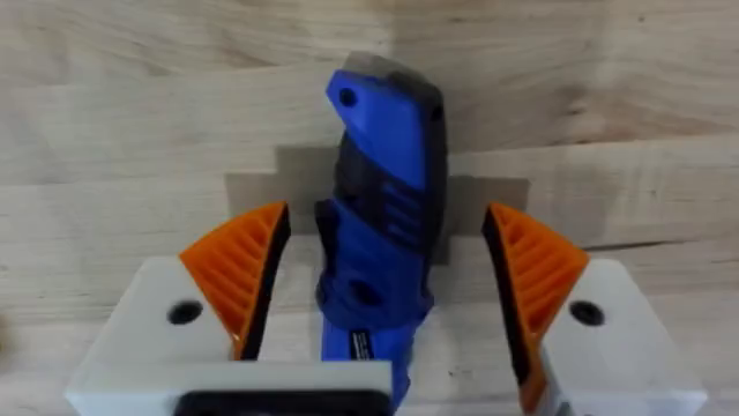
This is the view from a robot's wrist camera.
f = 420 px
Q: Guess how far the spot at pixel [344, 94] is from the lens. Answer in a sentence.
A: The spot at pixel [344, 94] has a depth from the camera of 18.2 cm.
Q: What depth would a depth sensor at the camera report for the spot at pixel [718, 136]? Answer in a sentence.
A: The distance from the camera to the spot at pixel [718, 136] is 20.0 cm.
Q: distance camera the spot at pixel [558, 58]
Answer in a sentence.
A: The distance from the camera to the spot at pixel [558, 58] comes out to 18.5 cm.
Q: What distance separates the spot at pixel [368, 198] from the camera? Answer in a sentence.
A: The spot at pixel [368, 198] lies at roughly 18.1 cm from the camera.
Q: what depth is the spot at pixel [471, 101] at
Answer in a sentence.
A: The z-distance from the camera to the spot at pixel [471, 101] is 19.4 cm.
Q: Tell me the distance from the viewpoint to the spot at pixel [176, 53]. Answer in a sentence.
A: The distance between the lens and the spot at pixel [176, 53] is 18.6 cm.
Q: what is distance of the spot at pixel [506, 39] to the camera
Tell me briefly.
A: The depth of the spot at pixel [506, 39] is 18.2 cm.
